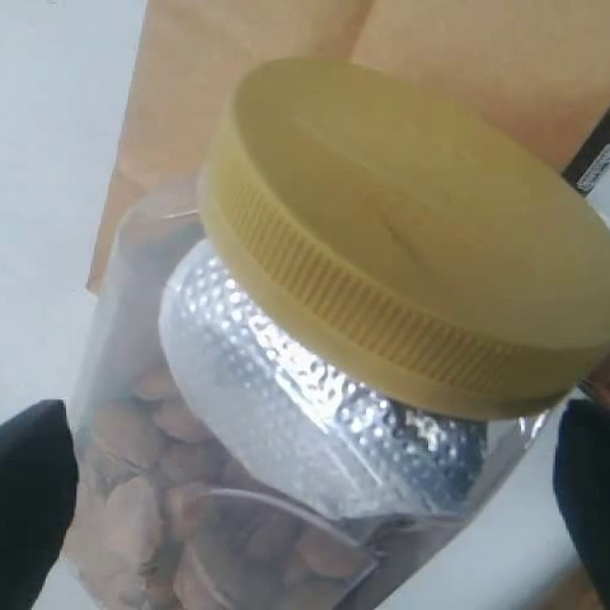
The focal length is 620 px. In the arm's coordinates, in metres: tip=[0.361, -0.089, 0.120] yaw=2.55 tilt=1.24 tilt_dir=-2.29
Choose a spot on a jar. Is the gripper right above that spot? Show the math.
Jar: pixel (332, 352)
Going straight down, the gripper lands at: (317, 443)
Error right in the image ≈ -0.007 m, ignoring height (the point only appears right of the landing spot because of the viewpoint)
Error up in the image ≈ -0.001 m
Image right, in the arm's axes = (cos(yaw), sin(yaw)) = (cos(2.55), sin(2.55)) = (-0.830, 0.558)
Image up, in the arm's axes = (-sin(yaw), cos(yaw)) = (-0.558, -0.830)
Move = error right · image right + error up · image up = -0.007 · (-0.830, 0.558) + (-0.001) · (-0.558, -0.830) = (0.006, -0.003) m
Target = tip + move = (0.361, -0.089) + (0.006, -0.003) = (0.367, -0.092) m
Distance to move = √(0.006² + (-0.003)²) = 0.007 m
Lined up (within 0.02 m)? 0.007 < 0.02, so yes
